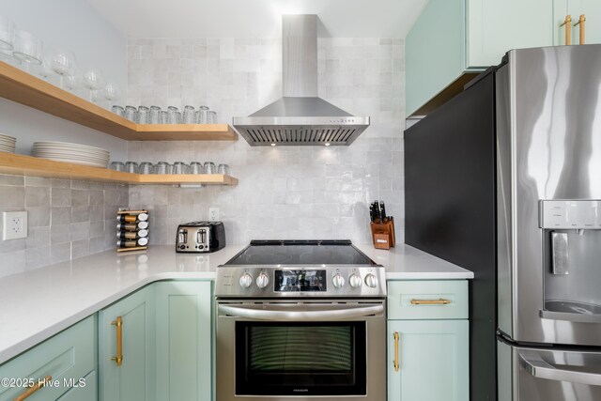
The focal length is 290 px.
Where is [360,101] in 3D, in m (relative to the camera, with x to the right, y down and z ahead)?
(0.44, -0.72, 2.11)

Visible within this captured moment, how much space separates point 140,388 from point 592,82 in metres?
2.13

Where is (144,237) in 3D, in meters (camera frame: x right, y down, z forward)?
(-1.03, 0.24, 1.90)

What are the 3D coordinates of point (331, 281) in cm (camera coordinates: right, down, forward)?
(14, 38, 134)

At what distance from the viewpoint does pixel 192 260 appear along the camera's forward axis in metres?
1.59

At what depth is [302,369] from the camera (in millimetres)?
1368

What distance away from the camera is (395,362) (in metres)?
1.33

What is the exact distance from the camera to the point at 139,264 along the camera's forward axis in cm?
151

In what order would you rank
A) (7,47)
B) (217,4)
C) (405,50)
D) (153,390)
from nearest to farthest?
(7,47) → (153,390) → (217,4) → (405,50)

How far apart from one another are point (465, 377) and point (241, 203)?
1.64 metres

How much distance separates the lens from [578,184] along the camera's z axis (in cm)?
103

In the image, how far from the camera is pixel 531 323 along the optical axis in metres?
1.06

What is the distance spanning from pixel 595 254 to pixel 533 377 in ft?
1.67

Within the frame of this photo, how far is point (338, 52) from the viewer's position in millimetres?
2105

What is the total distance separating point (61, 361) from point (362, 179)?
1832 millimetres

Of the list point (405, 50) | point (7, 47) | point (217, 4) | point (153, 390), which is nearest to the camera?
point (7, 47)

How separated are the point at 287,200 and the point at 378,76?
113 cm

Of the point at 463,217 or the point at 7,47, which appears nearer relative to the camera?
the point at 7,47

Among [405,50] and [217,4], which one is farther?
[405,50]

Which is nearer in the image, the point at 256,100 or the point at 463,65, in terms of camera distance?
the point at 463,65

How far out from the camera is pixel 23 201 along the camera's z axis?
1332 mm

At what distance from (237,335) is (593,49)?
1.80 metres

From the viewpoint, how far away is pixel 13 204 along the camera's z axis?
1282 millimetres
